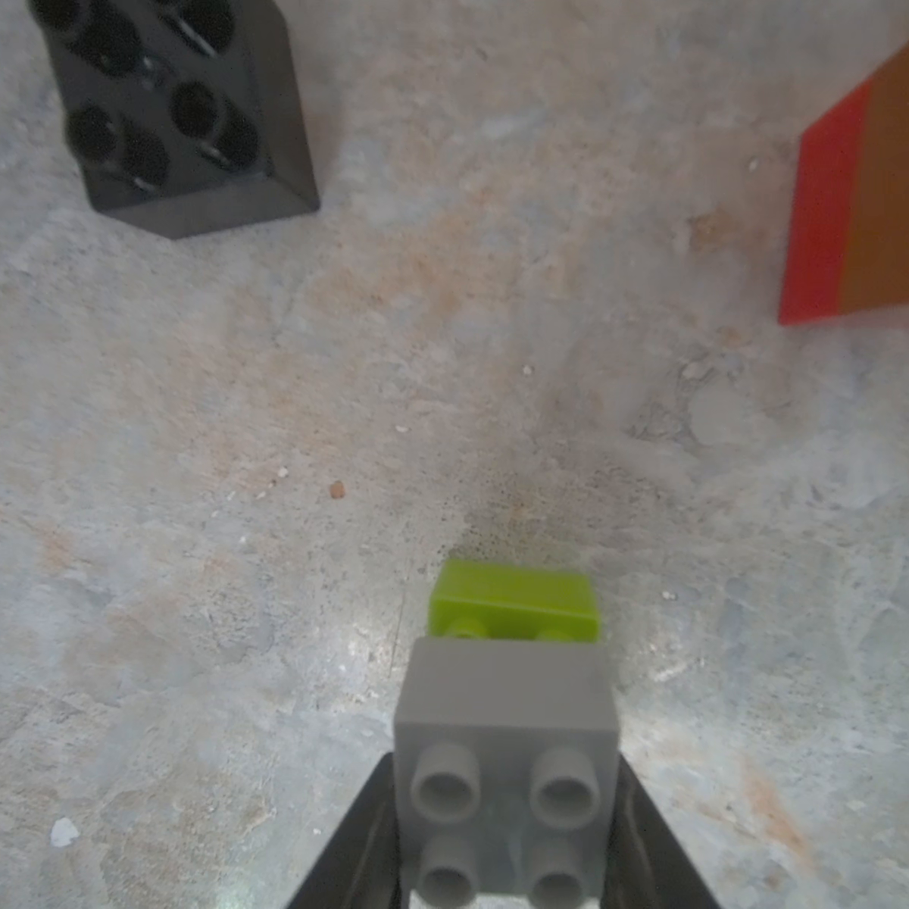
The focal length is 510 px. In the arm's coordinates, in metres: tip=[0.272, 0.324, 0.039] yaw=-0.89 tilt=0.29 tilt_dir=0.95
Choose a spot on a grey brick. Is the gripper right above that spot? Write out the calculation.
Grey brick: at (506, 709)
Spot straight below the gripper: (502, 770)
Gap right in the image ≈ 0.002 m
Gap up in the image ≈ 0.022 m
Image right, in the arm's axes = (cos(yaw), sin(yaw)) = (cos(-0.89), sin(-0.89)) = (0.629, -0.777)
Image up, in the arm's axes = (-sin(yaw), cos(yaw)) = (0.777, 0.629)
Move = gap right · image right + gap up · image up = 0.002 · (0.629, -0.777) + 0.022 · (0.777, 0.629) = (0.018, 0.012) m
Target = tip + move = (0.272, 0.324) + (0.018, 0.012) = (0.290, 0.336) m
Length of the move = √(0.018² + 0.012²) = 0.022 m
Lined up (within 0.02 m)? 0.022 ≥ 0.02, so no
